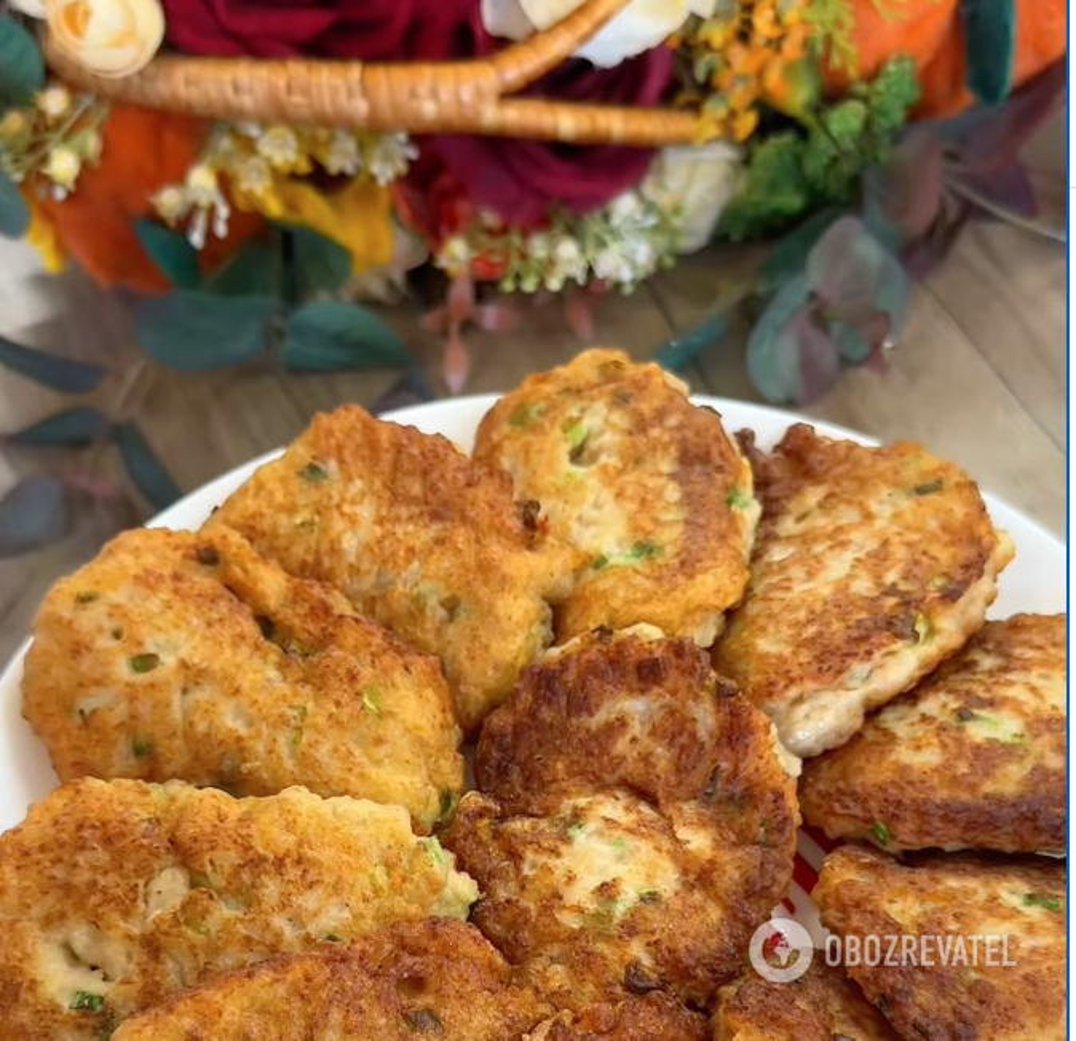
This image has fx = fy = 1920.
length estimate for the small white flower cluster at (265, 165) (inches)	2.9
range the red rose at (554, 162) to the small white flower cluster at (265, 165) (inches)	3.2
